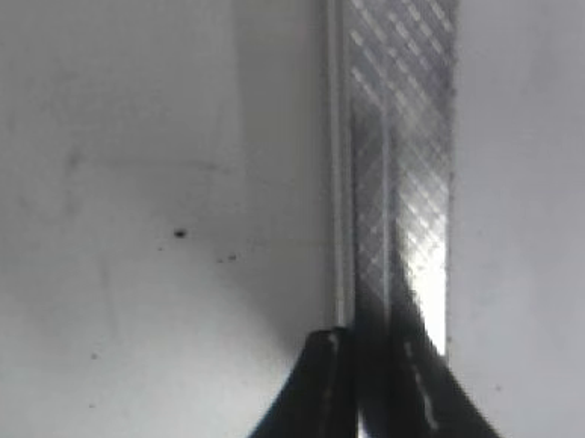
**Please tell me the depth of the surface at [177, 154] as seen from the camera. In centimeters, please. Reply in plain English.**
The distance from the camera to the surface at [177, 154] is 11.0 cm.

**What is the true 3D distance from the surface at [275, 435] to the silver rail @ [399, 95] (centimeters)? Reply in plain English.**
The surface at [275, 435] and the silver rail @ [399, 95] are 4.7 cm apart.

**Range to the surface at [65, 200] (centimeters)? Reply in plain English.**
The surface at [65, 200] is at a depth of 11.1 cm.

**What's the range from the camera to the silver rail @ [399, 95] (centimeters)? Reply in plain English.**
From where the picture was taken, the silver rail @ [399, 95] is about 10.0 cm away.

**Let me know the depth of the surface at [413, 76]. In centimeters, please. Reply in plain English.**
From where the picture was taken, the surface at [413, 76] is about 10.0 cm away.

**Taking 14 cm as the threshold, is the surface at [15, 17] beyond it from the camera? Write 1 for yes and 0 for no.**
0

